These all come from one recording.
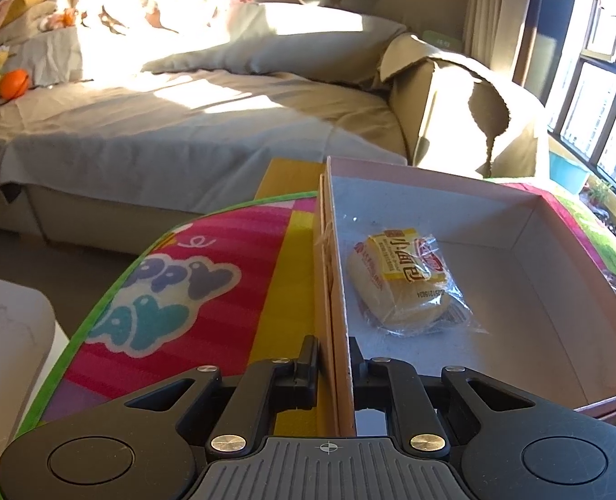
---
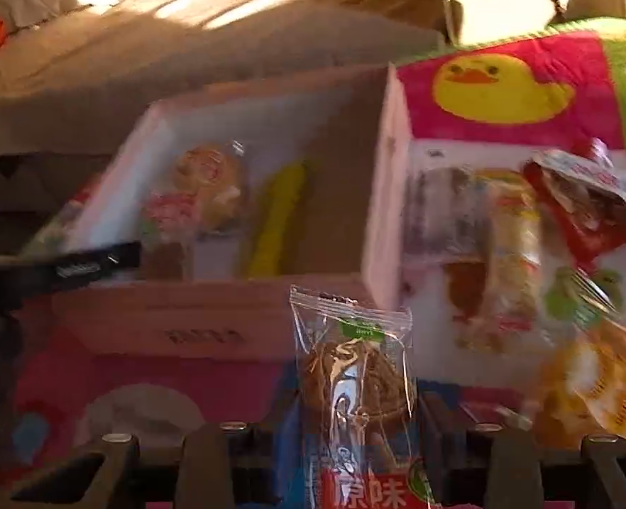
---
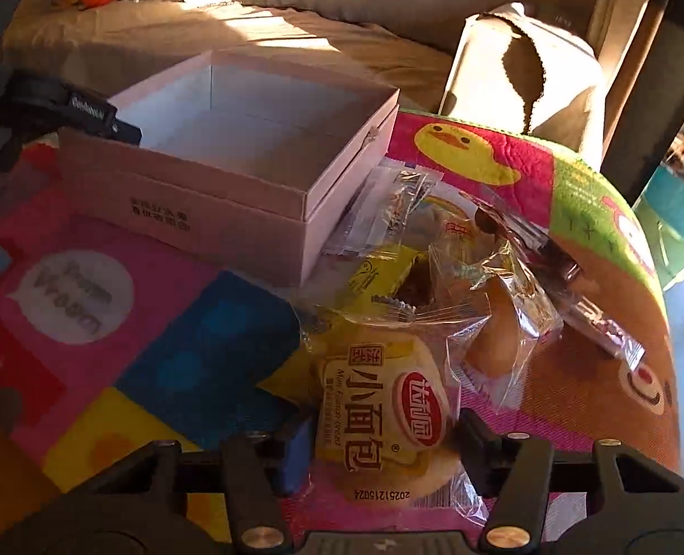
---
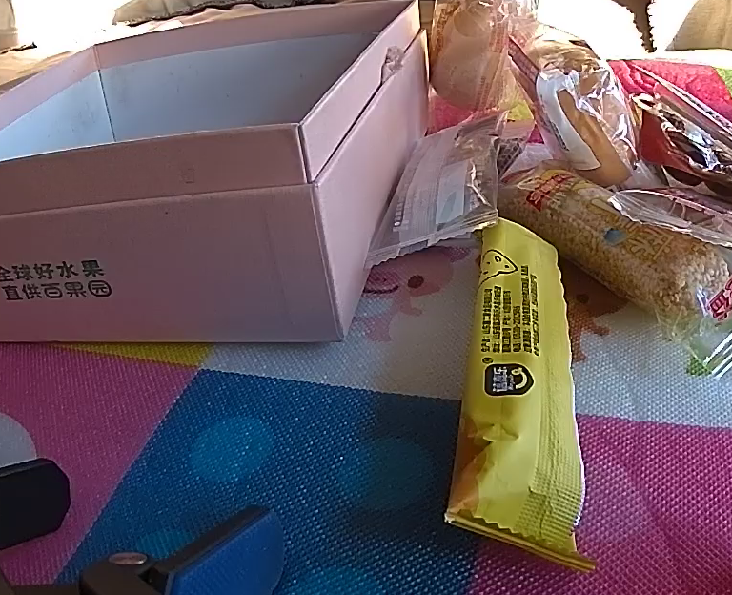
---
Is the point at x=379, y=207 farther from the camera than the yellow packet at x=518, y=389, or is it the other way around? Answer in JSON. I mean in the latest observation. {"value": "point at x=379, y=207"}
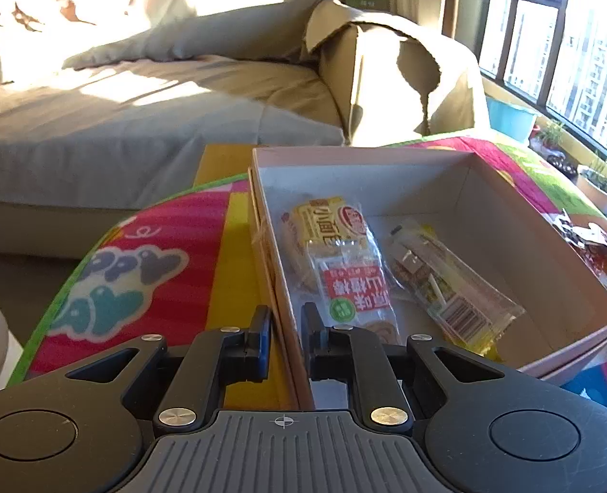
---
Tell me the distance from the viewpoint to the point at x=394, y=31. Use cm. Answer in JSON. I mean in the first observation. {"value_cm": 97}
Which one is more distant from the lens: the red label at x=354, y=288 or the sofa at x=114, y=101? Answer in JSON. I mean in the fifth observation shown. {"value": "sofa"}
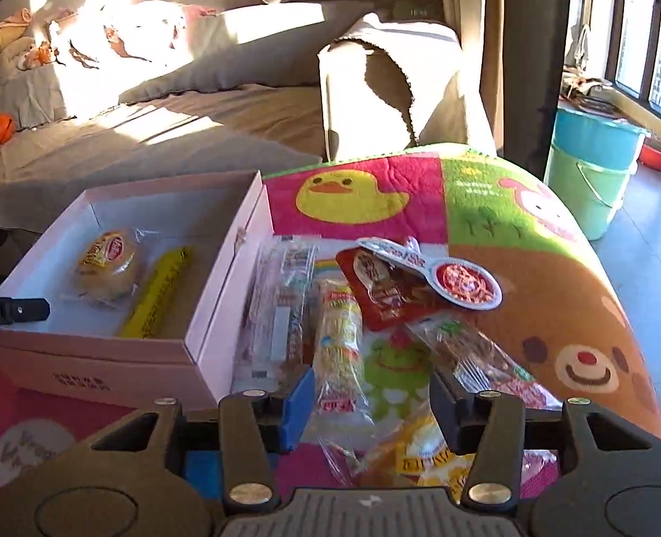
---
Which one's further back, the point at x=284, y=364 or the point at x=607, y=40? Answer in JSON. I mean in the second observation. {"value": "point at x=607, y=40"}
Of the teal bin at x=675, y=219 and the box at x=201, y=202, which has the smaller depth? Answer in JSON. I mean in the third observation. {"value": "box"}
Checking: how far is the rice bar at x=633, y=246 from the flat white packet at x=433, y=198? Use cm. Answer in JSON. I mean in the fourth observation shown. {"value_cm": 7}
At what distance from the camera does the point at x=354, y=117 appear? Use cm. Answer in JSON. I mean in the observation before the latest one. {"value_cm": 67}
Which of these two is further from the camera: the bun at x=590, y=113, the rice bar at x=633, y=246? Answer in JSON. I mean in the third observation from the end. {"value": "bun"}
